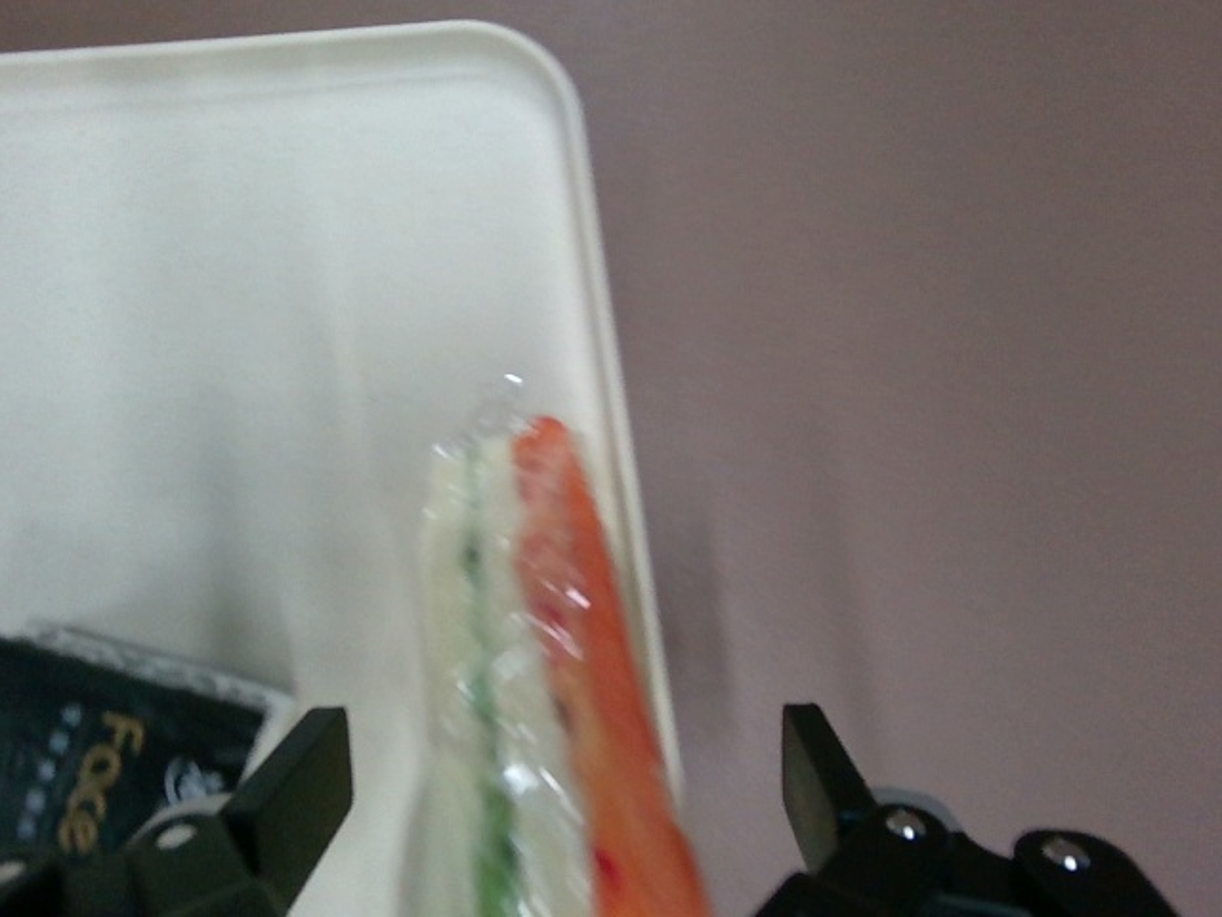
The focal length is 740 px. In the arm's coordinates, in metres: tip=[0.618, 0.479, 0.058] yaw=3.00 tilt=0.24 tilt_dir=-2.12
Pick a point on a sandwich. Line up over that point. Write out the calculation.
Sandwich: at (547, 648)
Where the gripper would land: (571, 693)
Error right in the image ≈ -0.006 m
Error up in the image ≈ 0.010 m
Image right, in the arm's axes = (cos(yaw), sin(yaw)) = (cos(3.00), sin(3.00)) = (-0.990, 0.141)
Image up, in the arm's axes = (-sin(yaw), cos(yaw)) = (-0.141, -0.990)
Move = error right × image right + error up × image up = -0.006 × (-0.990, 0.141) + 0.010 × (-0.141, -0.990) = (0.005, -0.011) m
New position = tip + move = (0.618, 0.479) + (0.005, -0.011) = (0.623, 0.468) m
Distance to move = √(0.005² + (-0.011)²) = 0.012 m
Lined up before moving (within 0.02 m)? 0.012 < 0.02, so yes
